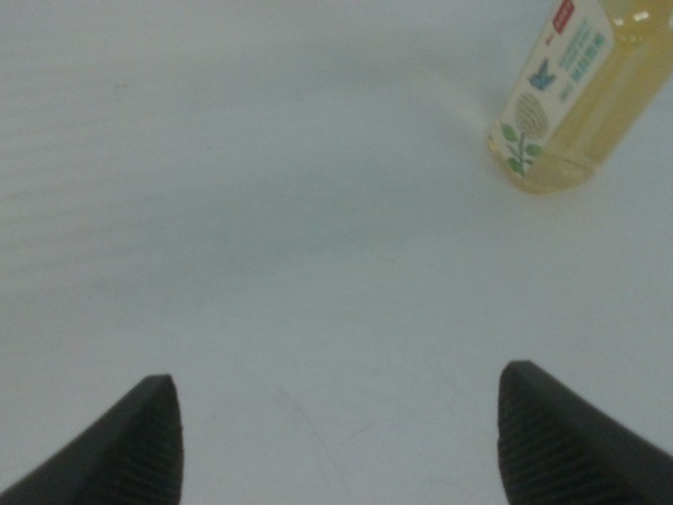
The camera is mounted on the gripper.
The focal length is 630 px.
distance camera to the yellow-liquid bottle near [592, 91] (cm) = 33.7
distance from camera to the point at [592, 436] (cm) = 8.7
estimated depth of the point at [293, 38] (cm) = 48.1
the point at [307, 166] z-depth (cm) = 41.1
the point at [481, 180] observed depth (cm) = 42.2
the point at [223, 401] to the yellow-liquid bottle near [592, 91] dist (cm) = 24.9
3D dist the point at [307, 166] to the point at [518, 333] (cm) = 16.6
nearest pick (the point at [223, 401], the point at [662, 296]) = point at [223, 401]
